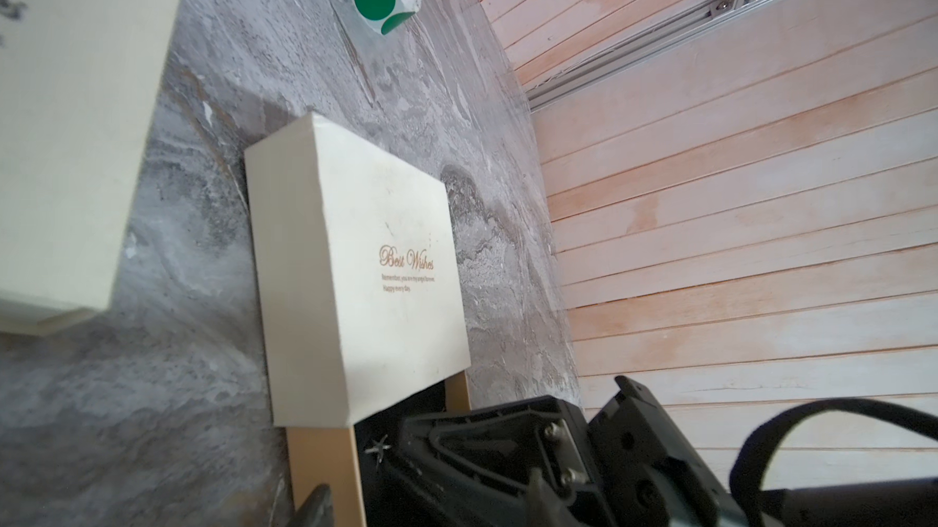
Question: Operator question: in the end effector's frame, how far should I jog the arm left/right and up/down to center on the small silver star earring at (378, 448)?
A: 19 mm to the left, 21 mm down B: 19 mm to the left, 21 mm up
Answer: A

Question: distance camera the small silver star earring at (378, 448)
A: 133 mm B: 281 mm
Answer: A

